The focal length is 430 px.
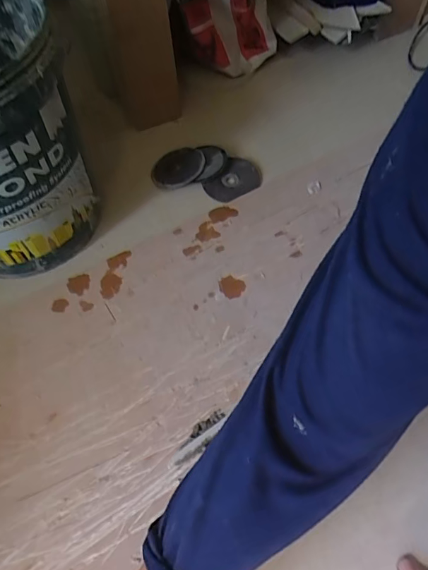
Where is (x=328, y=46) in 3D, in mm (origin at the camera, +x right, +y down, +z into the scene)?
(257, -538, 969)

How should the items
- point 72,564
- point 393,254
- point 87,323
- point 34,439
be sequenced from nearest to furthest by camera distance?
point 393,254, point 72,564, point 34,439, point 87,323

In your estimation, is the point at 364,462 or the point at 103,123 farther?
the point at 103,123

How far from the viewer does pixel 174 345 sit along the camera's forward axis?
2.005 ft

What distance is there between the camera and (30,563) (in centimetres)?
48.1

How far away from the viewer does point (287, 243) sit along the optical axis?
2.286 feet

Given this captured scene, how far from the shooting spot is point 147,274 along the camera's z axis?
0.68 meters

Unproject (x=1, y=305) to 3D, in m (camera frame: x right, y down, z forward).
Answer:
(-0.330, 0.032, 0.666)

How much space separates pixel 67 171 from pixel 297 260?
36.7cm

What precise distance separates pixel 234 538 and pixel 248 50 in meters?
0.94

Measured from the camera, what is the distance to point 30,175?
55.3 centimetres

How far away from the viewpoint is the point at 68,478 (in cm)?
52.5

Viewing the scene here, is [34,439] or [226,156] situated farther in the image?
[226,156]

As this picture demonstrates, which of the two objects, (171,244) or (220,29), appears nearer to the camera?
(171,244)

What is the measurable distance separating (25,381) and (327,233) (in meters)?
0.51

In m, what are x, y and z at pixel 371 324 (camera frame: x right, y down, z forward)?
(0.082, 0.020, 0.225)

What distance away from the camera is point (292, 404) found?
271 mm

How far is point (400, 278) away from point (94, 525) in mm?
460

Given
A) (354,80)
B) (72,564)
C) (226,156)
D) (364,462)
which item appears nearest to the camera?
(364,462)

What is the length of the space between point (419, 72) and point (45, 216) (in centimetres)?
84.0

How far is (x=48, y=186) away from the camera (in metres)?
0.59

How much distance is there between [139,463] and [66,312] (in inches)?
10.01

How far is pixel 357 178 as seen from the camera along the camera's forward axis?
77.9 cm
